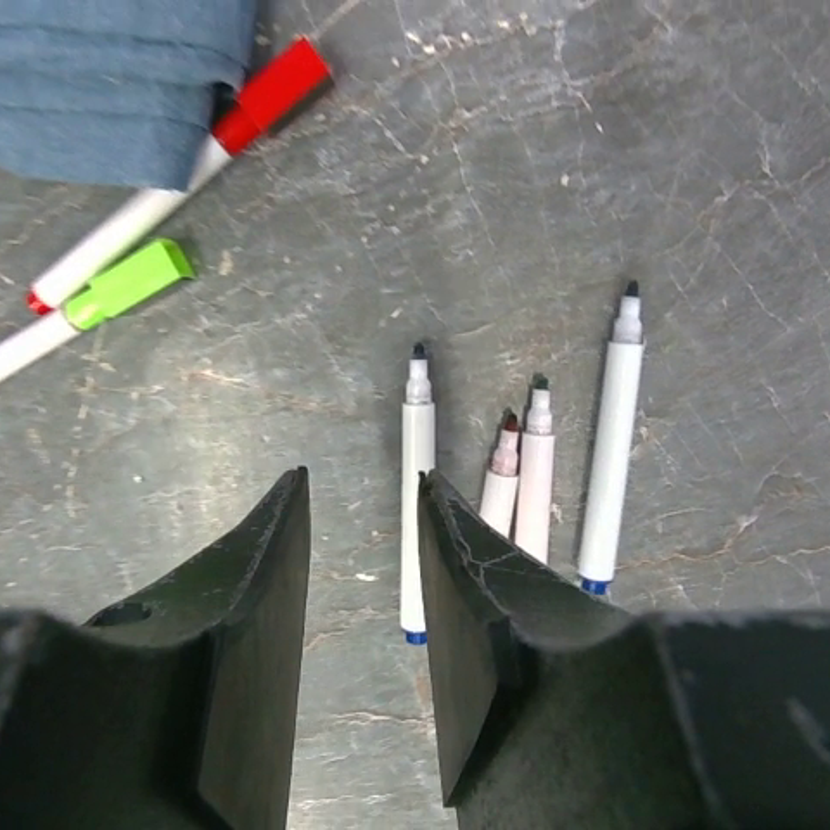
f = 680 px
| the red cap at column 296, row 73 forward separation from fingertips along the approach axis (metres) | 0.092 |
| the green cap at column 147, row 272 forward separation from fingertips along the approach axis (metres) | 0.062 |
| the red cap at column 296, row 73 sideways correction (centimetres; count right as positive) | -1.7 |
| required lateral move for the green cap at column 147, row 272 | left |
